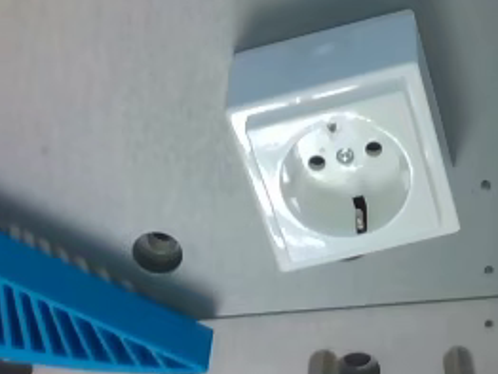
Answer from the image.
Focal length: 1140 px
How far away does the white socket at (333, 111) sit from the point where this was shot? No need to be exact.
Approximately 34 cm.

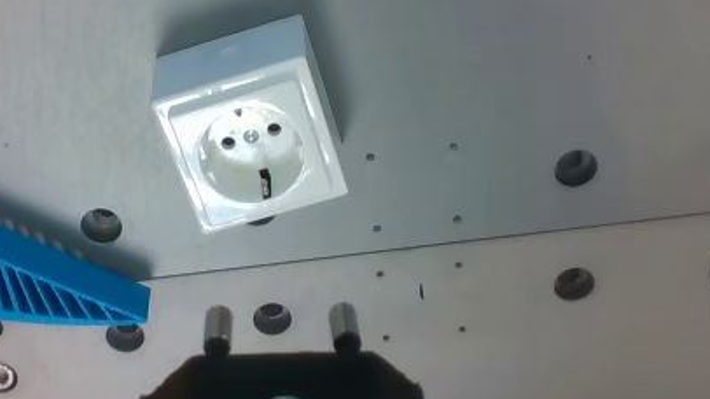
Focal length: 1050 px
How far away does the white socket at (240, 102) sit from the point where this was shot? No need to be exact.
Approximately 39 cm.

